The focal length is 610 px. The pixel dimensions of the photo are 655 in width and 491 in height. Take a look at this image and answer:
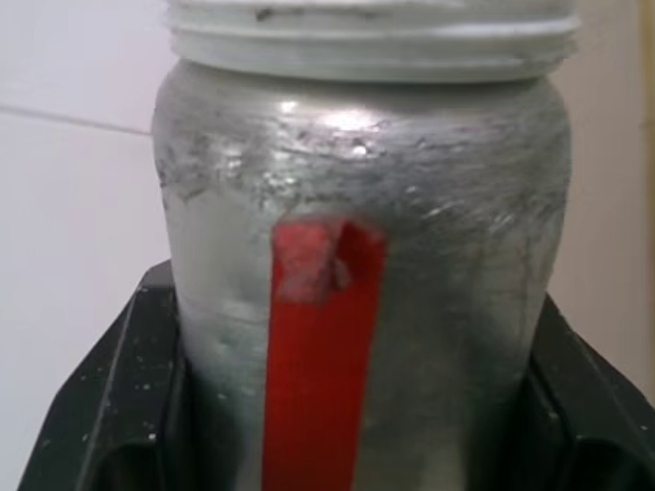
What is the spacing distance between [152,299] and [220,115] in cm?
2.8

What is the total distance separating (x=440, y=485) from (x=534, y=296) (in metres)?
0.023

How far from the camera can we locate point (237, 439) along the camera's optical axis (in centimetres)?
6.5

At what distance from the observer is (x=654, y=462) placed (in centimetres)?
6.1

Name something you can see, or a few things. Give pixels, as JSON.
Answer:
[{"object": "jar", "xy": [360, 281]}]

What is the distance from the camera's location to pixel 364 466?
6.3 cm

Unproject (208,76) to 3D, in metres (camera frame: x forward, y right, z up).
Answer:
(0.057, -0.011, 0.016)

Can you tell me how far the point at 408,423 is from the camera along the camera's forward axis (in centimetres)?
6.3

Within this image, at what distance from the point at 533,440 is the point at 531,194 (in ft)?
0.087

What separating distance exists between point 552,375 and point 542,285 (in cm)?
1.0

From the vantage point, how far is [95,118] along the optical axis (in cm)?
56.5

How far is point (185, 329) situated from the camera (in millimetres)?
66

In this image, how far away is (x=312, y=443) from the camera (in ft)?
0.201

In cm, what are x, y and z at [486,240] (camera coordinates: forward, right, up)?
(5.8, 1.5, 0.0)

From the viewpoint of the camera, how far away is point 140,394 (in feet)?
0.199
